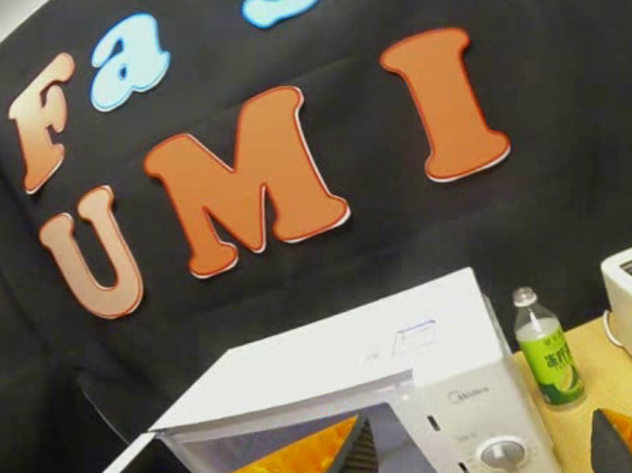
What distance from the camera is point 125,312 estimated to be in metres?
1.000

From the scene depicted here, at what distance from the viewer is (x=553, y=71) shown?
0.692 meters

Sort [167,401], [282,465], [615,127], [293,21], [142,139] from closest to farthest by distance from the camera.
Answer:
[282,465] < [615,127] < [293,21] < [142,139] < [167,401]

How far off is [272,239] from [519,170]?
48.8 cm

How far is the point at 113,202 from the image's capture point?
93.1 cm

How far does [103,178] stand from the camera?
92.9 cm

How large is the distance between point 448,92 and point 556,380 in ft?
1.895

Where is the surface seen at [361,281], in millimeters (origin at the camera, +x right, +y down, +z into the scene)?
(85, 98, 858)

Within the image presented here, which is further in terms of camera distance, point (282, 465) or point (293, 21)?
point (293, 21)

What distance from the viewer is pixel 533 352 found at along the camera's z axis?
1.624ft

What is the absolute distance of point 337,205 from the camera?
826mm

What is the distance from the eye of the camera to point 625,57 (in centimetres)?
63.7

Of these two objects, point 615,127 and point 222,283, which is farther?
point 222,283

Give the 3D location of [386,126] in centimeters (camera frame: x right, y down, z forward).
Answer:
(12.1, -22.5, 78.2)

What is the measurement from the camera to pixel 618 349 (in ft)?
1.882

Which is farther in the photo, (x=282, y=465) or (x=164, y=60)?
(x=164, y=60)

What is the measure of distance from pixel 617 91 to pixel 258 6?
729 millimetres

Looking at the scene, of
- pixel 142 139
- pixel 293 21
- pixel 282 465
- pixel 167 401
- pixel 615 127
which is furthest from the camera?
pixel 167 401

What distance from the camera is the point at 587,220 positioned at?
0.723 m

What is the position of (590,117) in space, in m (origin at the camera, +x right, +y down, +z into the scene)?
(0.493, -0.255, 0.688)

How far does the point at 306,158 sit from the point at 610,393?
671 millimetres

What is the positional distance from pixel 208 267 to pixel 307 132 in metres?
0.362

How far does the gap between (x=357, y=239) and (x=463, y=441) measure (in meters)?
0.542
